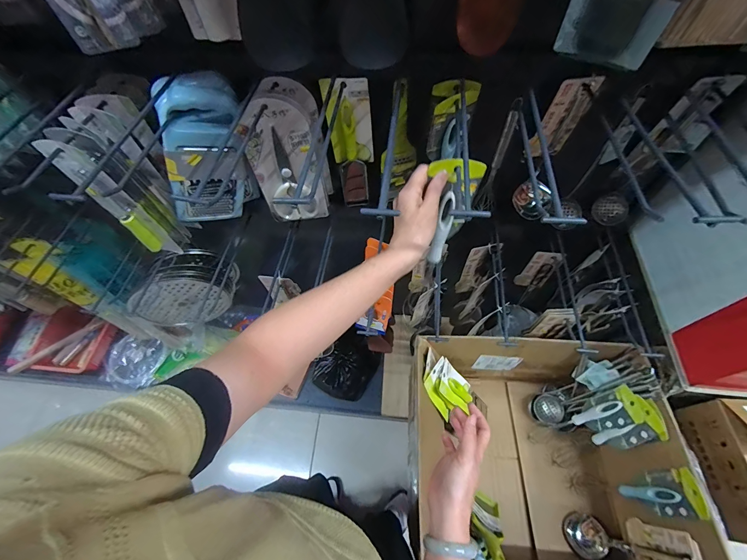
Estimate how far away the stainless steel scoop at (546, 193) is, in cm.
58.4
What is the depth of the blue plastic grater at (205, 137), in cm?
58.8
